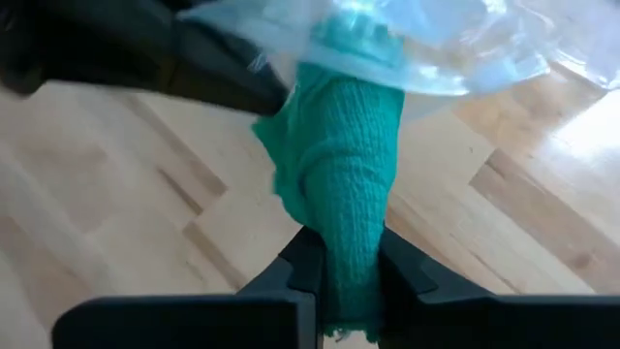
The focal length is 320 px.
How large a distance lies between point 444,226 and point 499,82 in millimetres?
148

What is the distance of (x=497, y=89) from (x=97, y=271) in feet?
1.105

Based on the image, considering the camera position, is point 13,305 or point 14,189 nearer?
point 13,305

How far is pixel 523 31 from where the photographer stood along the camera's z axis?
0.969 ft

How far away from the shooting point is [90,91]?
23.7 cm

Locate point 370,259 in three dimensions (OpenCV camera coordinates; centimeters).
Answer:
(1.4, 2.2, 8.0)

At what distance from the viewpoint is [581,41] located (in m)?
0.301

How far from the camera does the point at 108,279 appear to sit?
0.636 ft

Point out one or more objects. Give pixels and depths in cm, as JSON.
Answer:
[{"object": "rolled green bandage", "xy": [341, 166], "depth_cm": 8.8}]

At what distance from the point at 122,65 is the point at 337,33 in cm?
6.4

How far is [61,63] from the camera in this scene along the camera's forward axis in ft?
0.299

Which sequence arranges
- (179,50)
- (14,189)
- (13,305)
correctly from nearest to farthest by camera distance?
(179,50) < (13,305) < (14,189)

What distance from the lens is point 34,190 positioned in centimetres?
20.8

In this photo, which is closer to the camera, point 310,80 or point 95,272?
point 310,80

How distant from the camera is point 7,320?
0.182m

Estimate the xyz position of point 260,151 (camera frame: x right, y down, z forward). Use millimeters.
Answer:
(-41, -17, 233)

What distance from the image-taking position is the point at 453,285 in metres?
0.061

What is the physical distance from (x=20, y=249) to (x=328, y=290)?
0.731 ft
